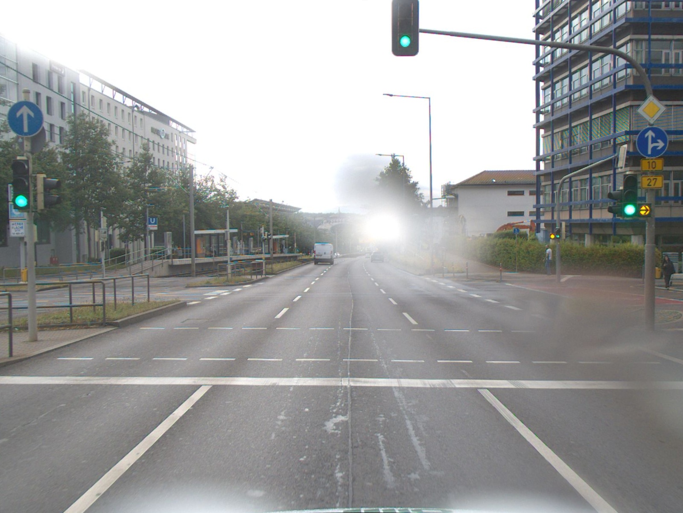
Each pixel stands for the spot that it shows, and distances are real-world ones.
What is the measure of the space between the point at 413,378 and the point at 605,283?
29037 mm

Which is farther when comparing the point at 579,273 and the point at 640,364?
the point at 579,273

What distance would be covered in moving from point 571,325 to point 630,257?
81.5 ft

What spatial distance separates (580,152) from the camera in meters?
49.9

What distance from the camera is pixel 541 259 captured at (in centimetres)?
4381

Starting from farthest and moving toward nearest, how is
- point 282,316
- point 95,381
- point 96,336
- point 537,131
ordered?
point 537,131 > point 282,316 > point 96,336 > point 95,381

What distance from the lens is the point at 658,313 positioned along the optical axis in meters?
16.2

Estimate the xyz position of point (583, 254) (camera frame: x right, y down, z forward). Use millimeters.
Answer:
(14168, -105, 39907)

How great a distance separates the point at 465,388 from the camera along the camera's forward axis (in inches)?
313

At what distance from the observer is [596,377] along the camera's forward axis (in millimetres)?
8667

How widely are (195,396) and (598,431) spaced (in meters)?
4.04

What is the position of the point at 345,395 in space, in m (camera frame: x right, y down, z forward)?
(0.04, 1.44, 7.56)

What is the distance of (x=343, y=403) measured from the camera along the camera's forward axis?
276 inches

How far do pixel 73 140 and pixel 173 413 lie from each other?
241ft

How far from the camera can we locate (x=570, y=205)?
50.0 m

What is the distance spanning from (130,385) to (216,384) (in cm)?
97

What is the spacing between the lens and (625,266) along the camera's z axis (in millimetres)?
37456

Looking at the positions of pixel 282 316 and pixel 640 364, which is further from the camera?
pixel 282 316

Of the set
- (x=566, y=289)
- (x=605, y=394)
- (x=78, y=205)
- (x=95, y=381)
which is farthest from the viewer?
(x=78, y=205)

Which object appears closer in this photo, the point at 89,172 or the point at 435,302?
the point at 435,302

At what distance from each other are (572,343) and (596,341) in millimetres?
553

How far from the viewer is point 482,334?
13323mm

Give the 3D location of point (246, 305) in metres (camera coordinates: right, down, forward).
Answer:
(-2.75, 1.34, 20.18)
